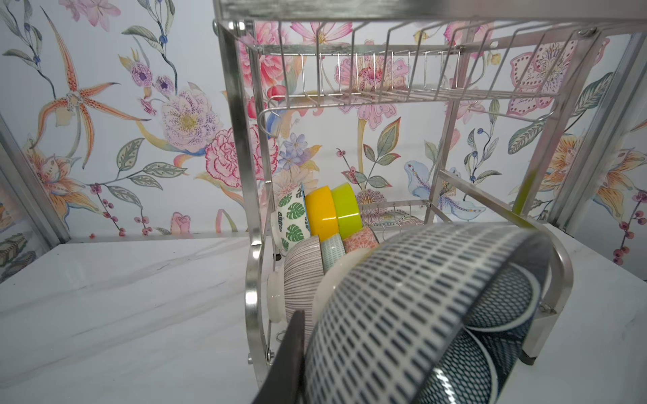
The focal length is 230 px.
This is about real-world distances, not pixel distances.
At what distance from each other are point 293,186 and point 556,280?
43.6cm

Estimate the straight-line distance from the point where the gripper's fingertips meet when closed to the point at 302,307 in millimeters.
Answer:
118

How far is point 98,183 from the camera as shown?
497 millimetres

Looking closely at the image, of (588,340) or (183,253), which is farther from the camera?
(183,253)

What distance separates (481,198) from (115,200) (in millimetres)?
717

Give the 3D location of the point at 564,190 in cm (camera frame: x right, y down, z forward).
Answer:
(57.9, -1.5, 53.7)

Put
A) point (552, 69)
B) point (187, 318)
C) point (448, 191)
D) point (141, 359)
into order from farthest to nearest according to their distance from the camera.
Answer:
point (448, 191), point (552, 69), point (187, 318), point (141, 359)

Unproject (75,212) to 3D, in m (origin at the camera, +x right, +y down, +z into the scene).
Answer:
(-0.559, 0.033, 0.519)

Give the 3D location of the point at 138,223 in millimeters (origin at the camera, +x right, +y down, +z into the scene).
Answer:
(-431, 59, 539)

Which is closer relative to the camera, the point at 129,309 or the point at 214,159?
the point at 129,309

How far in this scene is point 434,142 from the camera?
0.506 meters

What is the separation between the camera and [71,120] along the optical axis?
44.3cm

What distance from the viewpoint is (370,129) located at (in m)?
0.486

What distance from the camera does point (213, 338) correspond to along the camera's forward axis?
1.014 ft

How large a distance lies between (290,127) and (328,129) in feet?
0.256

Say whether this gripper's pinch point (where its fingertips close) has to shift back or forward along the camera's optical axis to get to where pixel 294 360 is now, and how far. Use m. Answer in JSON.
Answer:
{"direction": "back", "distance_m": 0.033}

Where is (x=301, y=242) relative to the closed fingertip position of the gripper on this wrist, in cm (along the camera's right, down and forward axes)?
(-1.9, -0.5, 15.1)

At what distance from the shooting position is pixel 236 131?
18.7 centimetres

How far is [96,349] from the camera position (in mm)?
298

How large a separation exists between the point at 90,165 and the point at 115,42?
0.801 feet

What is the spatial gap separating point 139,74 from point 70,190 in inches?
11.88

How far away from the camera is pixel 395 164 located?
0.521m

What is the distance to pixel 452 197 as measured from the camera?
1.841 feet

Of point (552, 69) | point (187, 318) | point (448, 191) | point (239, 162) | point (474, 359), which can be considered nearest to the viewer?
point (474, 359)

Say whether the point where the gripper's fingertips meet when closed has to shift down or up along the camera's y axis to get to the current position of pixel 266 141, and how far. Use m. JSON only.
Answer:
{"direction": "up", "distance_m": 0.131}

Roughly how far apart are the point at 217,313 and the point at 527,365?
1.344 feet

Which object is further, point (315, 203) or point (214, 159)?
point (214, 159)
